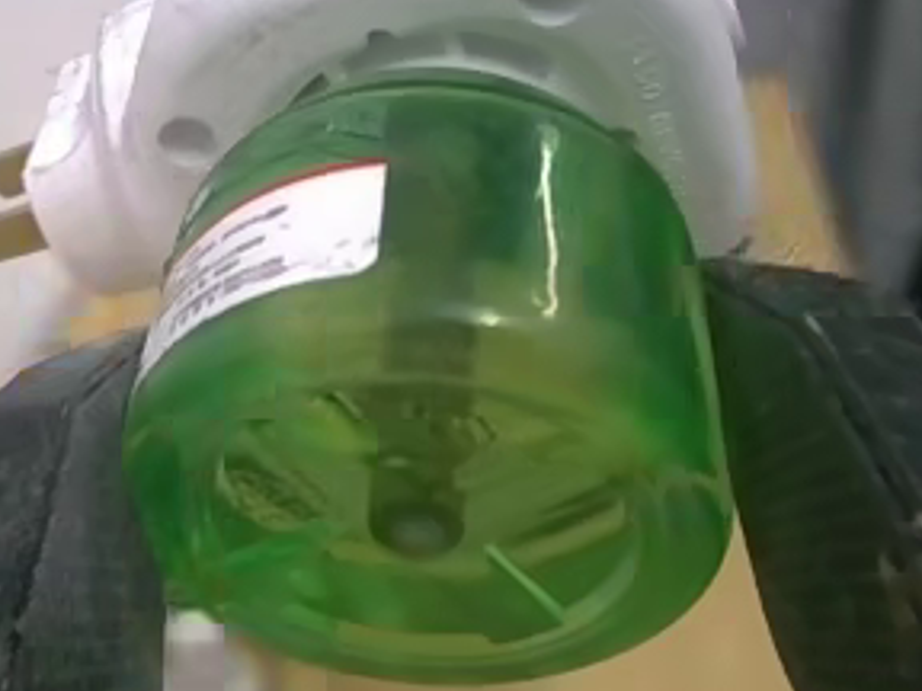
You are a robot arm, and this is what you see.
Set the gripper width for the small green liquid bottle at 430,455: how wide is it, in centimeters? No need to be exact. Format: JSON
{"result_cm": 4}
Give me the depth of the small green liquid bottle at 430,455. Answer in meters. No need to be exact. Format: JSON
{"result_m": 0.08}
